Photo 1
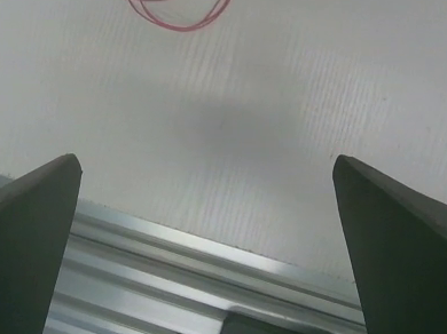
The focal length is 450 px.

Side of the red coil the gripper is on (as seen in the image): right
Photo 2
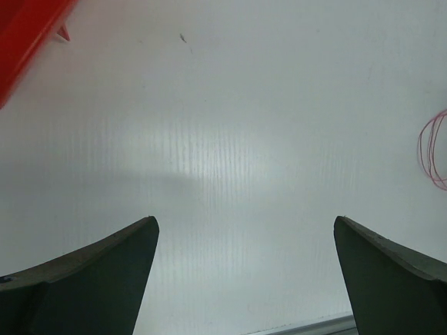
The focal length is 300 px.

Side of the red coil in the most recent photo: right.
